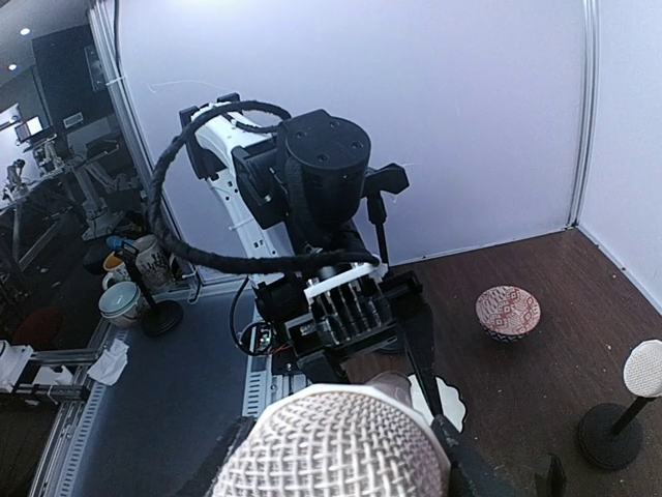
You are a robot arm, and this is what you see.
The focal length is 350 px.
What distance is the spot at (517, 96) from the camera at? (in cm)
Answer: 65.0 centimeters
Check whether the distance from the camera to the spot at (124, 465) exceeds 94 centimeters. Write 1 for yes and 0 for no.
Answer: 0
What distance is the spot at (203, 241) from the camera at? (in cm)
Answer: 78.3 centimeters
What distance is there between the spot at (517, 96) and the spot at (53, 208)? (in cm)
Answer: 439.1 centimeters
